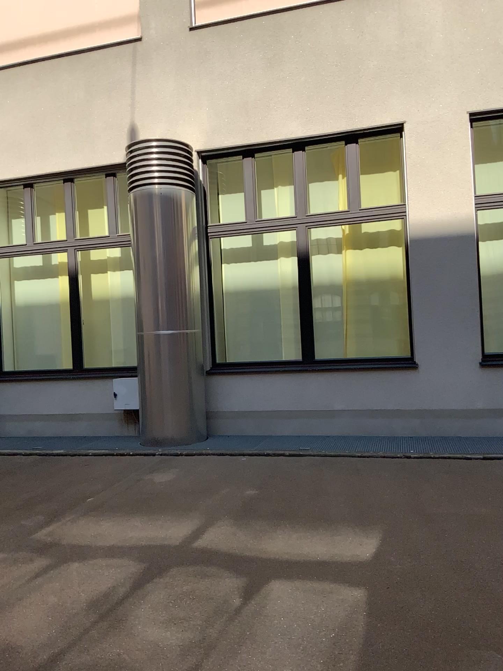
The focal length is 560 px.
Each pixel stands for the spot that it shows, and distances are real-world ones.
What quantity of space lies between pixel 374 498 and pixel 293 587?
5.08 feet

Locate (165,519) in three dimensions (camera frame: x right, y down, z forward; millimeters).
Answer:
(-641, 1359, 4090)

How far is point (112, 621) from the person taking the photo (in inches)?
107

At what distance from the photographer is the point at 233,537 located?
145 inches

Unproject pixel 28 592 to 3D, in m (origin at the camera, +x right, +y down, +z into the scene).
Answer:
(-1.23, 1.42, 3.07)

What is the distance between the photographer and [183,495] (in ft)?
15.2

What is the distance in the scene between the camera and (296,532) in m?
3.73

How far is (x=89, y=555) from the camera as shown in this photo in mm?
3521

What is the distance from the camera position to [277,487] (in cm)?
473

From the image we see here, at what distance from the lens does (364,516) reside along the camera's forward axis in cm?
395

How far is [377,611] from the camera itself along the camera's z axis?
270 cm

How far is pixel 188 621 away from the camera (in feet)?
8.78

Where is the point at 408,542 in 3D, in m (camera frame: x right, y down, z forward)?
(0.97, 1.30, 3.47)

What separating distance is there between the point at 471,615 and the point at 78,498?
326 centimetres
